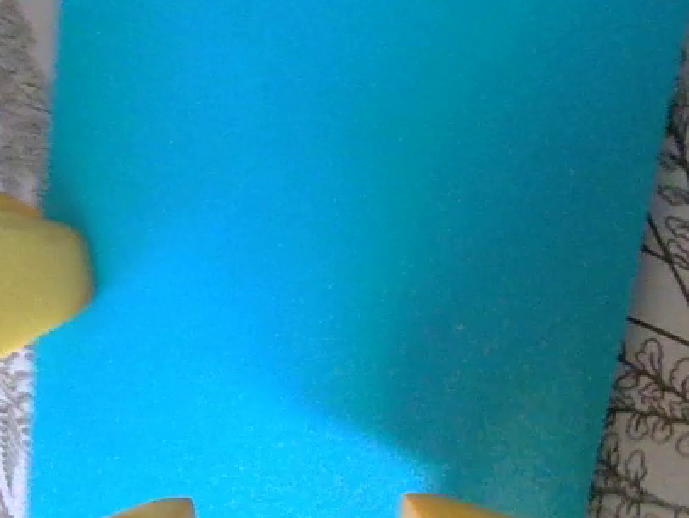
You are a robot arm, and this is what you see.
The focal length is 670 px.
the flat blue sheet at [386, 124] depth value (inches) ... 4
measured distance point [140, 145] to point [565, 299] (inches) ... 3
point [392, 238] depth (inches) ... 4
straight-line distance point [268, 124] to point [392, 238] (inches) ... 1
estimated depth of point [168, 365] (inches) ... 5
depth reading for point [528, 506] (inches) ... 4
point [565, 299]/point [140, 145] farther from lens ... point [140, 145]
